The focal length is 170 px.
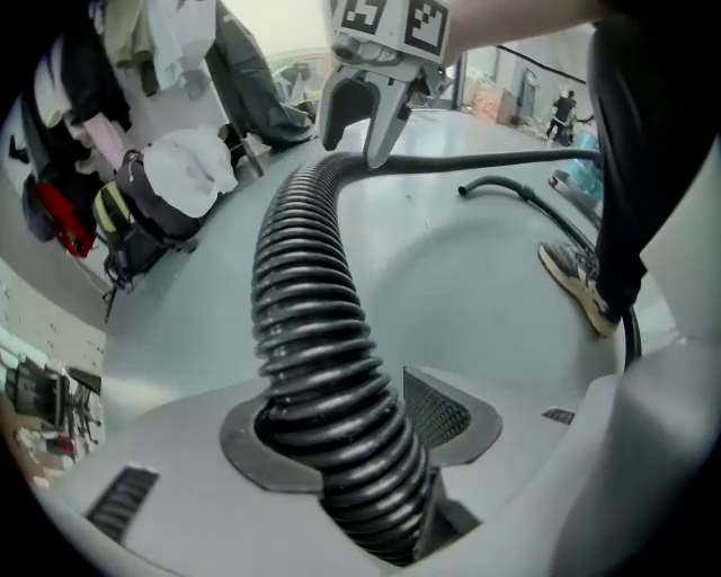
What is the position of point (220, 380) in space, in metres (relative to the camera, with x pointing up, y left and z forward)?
(-0.178, 0.264, 0.241)

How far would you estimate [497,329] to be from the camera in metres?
0.24

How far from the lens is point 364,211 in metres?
0.42

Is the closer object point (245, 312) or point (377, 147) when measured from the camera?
point (377, 147)

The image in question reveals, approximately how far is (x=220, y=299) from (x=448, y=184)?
71.6 centimetres

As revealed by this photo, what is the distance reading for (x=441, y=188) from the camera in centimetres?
44.6

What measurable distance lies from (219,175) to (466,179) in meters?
0.94

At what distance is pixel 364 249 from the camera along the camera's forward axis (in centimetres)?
35.6

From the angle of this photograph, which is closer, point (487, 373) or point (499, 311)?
point (487, 373)

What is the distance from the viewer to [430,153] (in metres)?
0.54

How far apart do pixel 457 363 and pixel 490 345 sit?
0.07m

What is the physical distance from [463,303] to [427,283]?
0.07 meters

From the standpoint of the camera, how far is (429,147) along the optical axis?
1.921 feet

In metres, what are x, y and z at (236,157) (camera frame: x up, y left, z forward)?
(0.745, 0.720, 0.707)

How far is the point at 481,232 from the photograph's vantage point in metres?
0.35

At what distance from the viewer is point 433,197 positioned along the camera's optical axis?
424 mm

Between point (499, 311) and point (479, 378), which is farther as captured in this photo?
point (499, 311)
